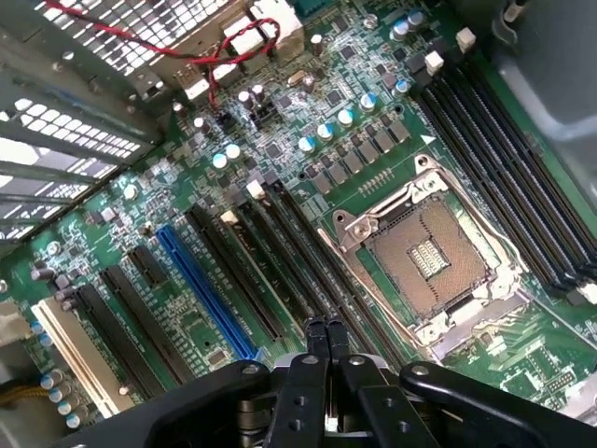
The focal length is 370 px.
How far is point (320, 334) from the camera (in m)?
0.141
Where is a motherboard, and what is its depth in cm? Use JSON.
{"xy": [369, 184], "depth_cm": 20.8}
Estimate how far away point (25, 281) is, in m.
0.220
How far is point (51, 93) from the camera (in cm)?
12.7
